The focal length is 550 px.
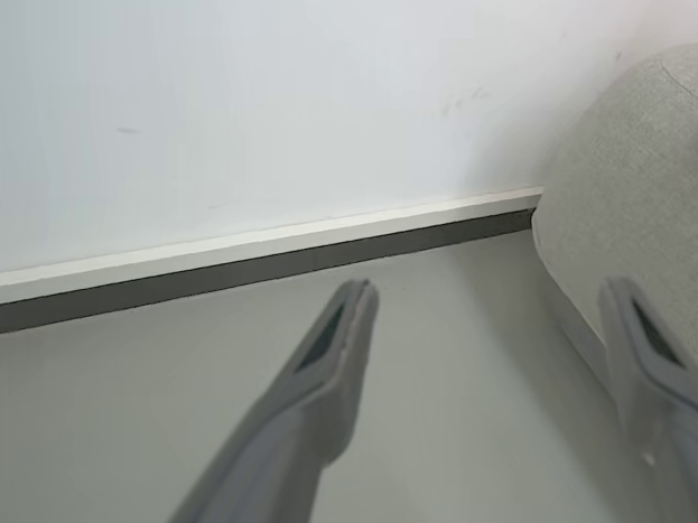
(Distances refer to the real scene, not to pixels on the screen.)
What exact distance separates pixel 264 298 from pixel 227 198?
0.409ft

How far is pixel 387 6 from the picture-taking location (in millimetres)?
459

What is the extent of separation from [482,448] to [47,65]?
0.467m

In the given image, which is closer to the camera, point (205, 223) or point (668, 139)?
point (668, 139)

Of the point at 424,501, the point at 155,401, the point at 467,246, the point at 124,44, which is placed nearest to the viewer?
the point at 124,44

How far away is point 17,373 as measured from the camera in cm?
55.2

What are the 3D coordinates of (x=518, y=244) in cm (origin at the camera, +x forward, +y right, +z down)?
(71.3, 22.6, -2.3)

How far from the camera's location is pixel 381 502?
1.577 ft

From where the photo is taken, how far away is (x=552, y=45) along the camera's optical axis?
535mm

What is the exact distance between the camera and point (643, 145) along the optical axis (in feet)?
1.299

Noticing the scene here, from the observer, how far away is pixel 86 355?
57.0 cm

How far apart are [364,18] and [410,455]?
388 mm

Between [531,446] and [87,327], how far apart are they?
1.457 feet

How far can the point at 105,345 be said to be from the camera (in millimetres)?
577

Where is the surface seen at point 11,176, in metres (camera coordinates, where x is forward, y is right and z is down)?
(0.479, -0.253, -0.066)

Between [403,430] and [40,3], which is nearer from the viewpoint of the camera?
[40,3]

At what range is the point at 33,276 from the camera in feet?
1.783

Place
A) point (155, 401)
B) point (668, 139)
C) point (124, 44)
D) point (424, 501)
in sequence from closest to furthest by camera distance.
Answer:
point (668, 139) < point (124, 44) < point (424, 501) < point (155, 401)

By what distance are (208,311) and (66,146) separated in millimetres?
210

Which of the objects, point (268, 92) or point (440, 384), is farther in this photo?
point (440, 384)

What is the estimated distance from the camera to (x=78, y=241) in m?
0.542

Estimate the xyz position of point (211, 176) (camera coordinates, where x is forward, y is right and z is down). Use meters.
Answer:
(0.532, -0.120, -0.078)

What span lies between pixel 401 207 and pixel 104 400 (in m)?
0.343
